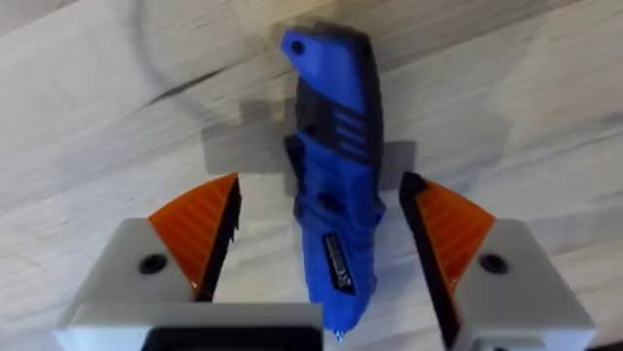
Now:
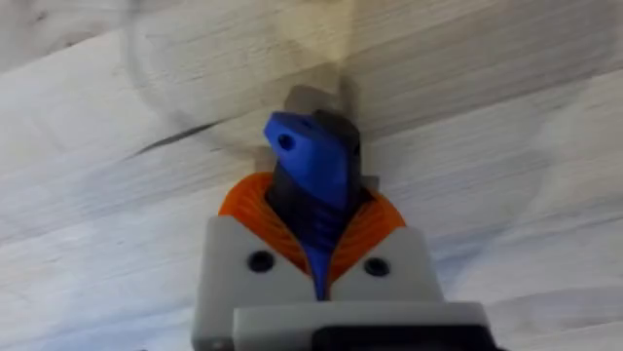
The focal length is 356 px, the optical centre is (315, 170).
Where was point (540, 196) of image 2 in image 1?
[516, 126]
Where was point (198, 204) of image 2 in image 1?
[205, 153]
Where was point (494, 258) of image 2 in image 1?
[479, 190]
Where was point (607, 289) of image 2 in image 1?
[579, 212]
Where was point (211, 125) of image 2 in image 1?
[218, 71]
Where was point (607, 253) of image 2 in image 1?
[577, 178]
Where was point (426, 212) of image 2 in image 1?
[417, 147]
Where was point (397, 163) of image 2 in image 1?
[389, 101]
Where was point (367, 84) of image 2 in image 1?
[359, 25]
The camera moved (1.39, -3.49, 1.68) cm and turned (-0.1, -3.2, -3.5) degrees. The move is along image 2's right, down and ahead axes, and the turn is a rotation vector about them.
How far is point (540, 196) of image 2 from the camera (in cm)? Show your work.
Same point in image 1: (516, 126)
Lens distortion: small
With the camera's turn undone = (516, 126) rotated by (0.1, 3.2, 3.5) degrees = (546, 137)
Parallax in y = 137 - 196 = -59 px
Pixels from centre = 137 - 170 = -33 px
Depth = (focal length × move down - pixels from centre × move ahead) / parallax = (356 × (-3.49) - (-33) × 1.68) / (-59) = (-1242.44 - (-55.44)) / (-59) = -1187 / (-59) = 20.1 cm
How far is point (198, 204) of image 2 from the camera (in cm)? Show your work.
Same point in image 1: (205, 153)
Lens distortion: small
With the camera's turn undone = (205, 153) rotated by (0.1, 3.2, 3.5) degrees = (228, 147)
Parallax in y = 147 - 204 = -57 px
Pixels from centre = 147 - 170 = -23 px
Depth = (focal length × move down - pixels from centre × move ahead) / parallax = (356 × (-3.49) - (-23) × 1.68) / (-57) = (-1242.44 - (-38.64)) / (-57) = -1203.8 / (-57) = 21.1 cm
